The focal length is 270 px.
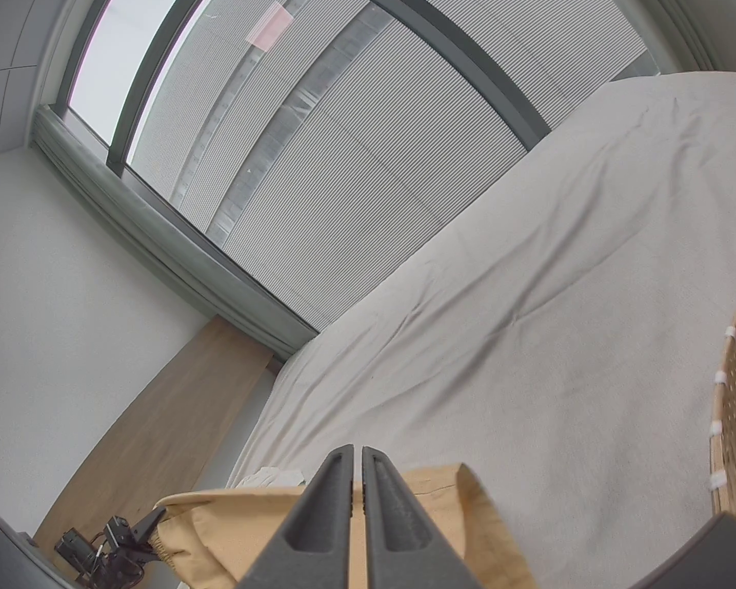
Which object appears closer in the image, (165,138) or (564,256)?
(564,256)

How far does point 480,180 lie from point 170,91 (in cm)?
152.5

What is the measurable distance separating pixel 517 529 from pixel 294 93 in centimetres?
135.3

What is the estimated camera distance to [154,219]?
3.578ft

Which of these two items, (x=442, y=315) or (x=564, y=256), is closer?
(x=564, y=256)

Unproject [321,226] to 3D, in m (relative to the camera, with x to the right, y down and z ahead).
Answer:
(-0.205, -0.305, 1.167)

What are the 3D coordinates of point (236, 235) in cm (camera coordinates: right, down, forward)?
(-66.1, -30.3, 124.7)

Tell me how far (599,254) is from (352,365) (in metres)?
0.618

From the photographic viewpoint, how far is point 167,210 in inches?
47.93

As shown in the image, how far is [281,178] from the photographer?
1.095 metres

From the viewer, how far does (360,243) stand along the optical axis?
1175mm

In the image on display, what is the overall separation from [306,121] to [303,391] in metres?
1.053

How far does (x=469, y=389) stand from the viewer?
349 mm

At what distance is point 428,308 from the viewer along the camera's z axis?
61.5 cm

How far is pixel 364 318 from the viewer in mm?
936

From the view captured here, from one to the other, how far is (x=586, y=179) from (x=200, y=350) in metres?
1.520

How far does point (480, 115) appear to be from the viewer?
88.6 centimetres

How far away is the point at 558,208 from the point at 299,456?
0.793 meters

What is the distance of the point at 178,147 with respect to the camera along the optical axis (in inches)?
42.02

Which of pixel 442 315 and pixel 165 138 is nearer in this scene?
pixel 442 315

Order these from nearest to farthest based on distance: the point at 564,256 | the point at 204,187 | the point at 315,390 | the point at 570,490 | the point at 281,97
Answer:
the point at 570,490, the point at 564,256, the point at 315,390, the point at 281,97, the point at 204,187

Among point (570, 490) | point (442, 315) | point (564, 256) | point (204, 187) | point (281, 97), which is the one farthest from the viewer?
point (204, 187)

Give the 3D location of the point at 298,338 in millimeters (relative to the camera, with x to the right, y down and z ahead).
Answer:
(-366, 229, 1357)
